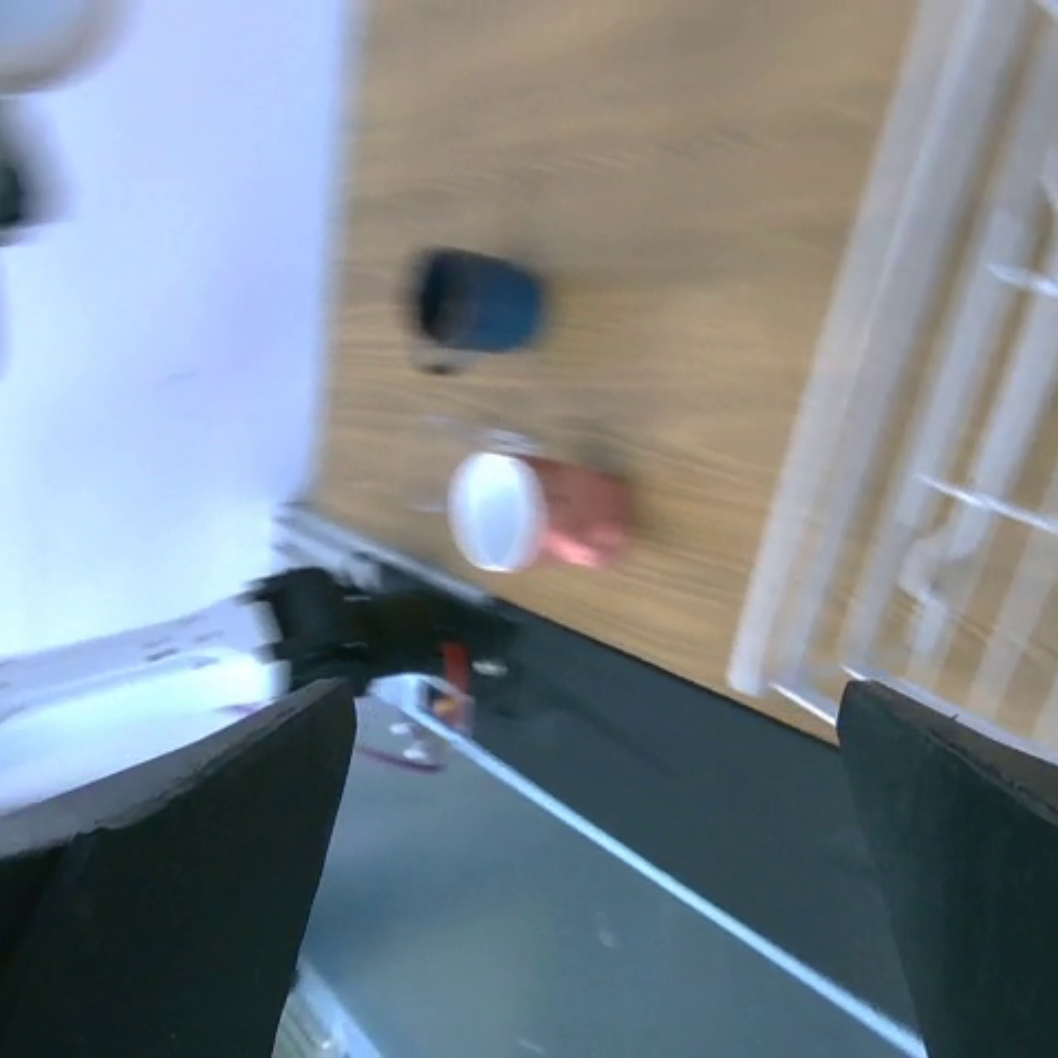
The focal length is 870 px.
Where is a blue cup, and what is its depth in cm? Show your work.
Pixel: (479, 303)
Edge pixels: (413, 300), (543, 300)
Apparent size = 543 - 413 = 130 px
Real size ≈ 8.7 cm
Depth = focal length * real size / apparent size = 870 * 8.7 / 130 = 58.2 cm
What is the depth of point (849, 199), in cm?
41.9
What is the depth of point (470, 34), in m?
0.633
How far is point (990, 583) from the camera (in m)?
0.380
